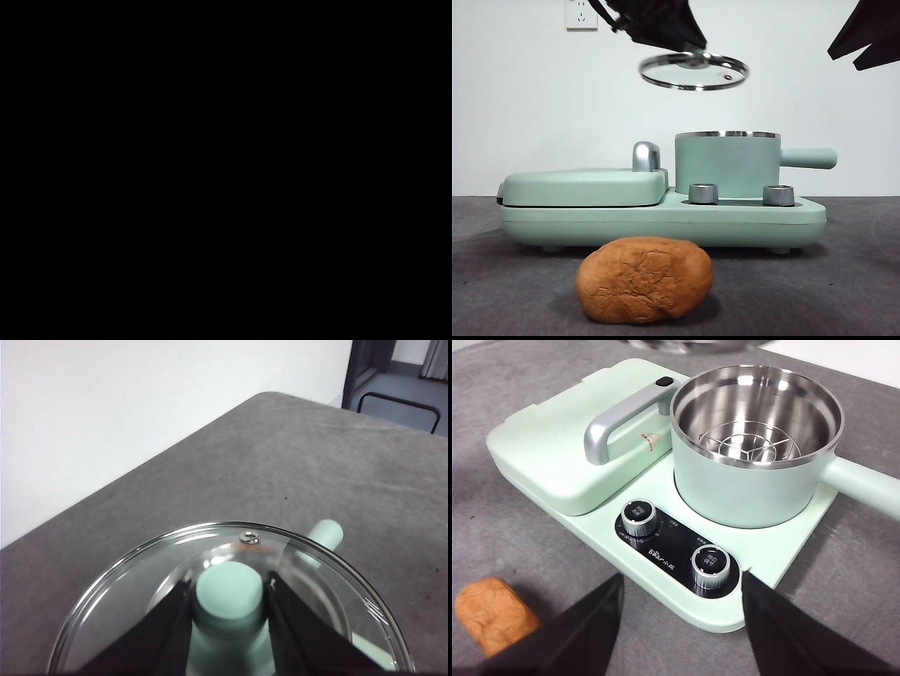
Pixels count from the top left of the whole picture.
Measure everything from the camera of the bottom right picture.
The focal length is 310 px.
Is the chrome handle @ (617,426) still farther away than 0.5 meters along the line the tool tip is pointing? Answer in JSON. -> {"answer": false}
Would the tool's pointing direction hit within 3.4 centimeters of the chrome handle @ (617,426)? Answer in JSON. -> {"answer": false}
